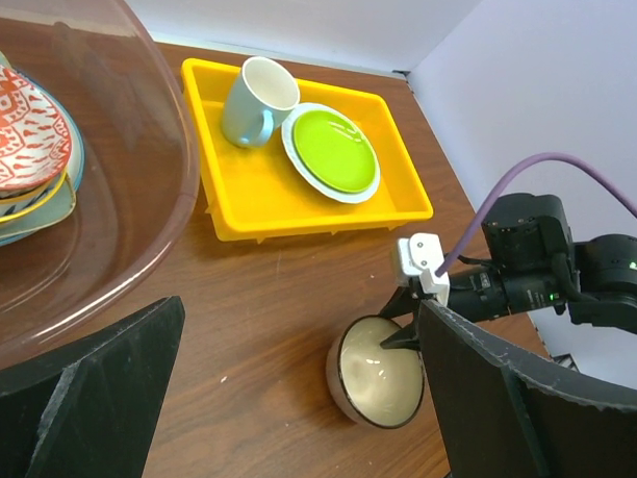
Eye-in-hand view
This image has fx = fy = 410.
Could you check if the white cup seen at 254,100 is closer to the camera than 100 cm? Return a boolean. true
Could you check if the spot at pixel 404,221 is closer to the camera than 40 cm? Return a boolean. false
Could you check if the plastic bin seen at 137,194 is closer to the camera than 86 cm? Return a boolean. true
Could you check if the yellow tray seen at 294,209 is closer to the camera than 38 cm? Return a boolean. false
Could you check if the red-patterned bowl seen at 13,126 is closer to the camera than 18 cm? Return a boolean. false
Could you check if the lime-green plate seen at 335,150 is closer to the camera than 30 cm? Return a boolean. false
